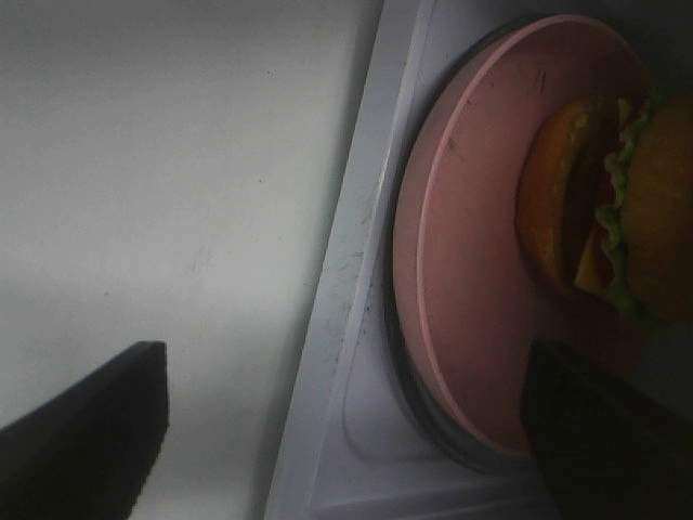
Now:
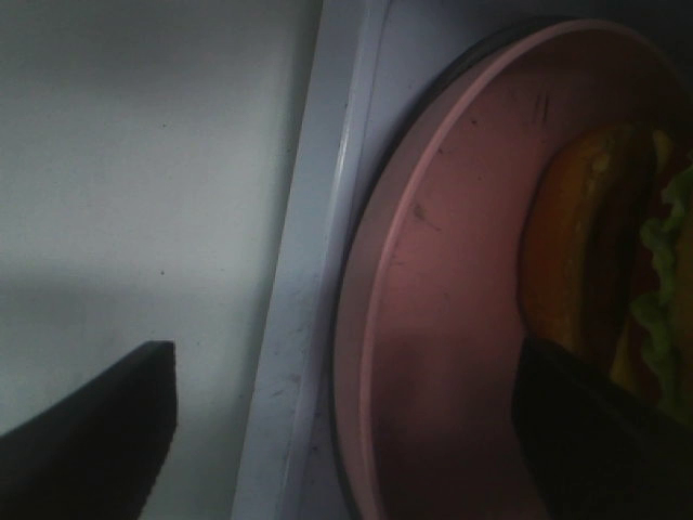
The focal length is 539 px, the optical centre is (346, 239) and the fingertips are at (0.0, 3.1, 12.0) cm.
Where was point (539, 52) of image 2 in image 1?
[539, 37]
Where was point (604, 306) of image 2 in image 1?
[576, 224]
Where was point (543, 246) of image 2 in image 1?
[535, 180]
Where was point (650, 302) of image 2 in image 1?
[608, 210]
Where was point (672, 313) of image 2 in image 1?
[622, 217]
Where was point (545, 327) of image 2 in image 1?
[534, 239]
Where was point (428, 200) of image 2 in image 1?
[458, 138]
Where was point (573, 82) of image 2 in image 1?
[565, 59]
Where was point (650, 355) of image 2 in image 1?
[606, 245]
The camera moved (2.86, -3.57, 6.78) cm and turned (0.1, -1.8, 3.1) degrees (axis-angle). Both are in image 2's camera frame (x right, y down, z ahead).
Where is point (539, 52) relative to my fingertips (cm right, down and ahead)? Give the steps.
In image 1: (539, 37)
Lens distortion: small, but the point shifts too little to triangulate reliably
Estimated depth ≈ 18.1 cm
Right of the camera = (x − centre x) × depth / focal length = (539 − 346) × 18.1 / 539 = 6.5 cm
Down from the camera = (y − centre y) × depth / focal length = (52 − 239) × 18.1 / 539 = -6.3 cm
Offset = (right, down, depth) − fingertips = (6.5, -6.3, 18.1) − (0.0, 3.1, 12.0) = (6.5, -9.4, 6.1) cm
Is that point where the fingertips would close? no
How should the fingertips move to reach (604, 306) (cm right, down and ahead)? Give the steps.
In image 1: (576, 224)
Lens distortion: small
Corrected for the turn = (576, 224) rotated by (-0.1, 1.8, -3.1) degrees = (595, 212)
Shift in y = 212 − 306 = -94 px
Pixels from centre = 212 − 239 = -27 px
Depth = (focal length × move down − pixels from centre × move ahead) / shift = (539 × (-3.57) − (-27) × 6.78) / (-94) = (-1924.23 − (-183.06)) / (-94) = -1741.17 / (-94) = 18.5 cm
Right of the camera = (x − centre x) × depth / focal length = (604 − 346) × 18.5 / 539 = 8.9 cm
Down from the camera = (y − centre y) × depth / focal length = (306 − 239) × 18.5 / 539 = 2.3 cm
Offset = (right, down, depth) − fingertips = (8.9, 2.3, 18.5) − (0.0, 3.1, 12.0) = (8.9, -0.8, 6.5) cm
Is that point where the fingertips would close? no
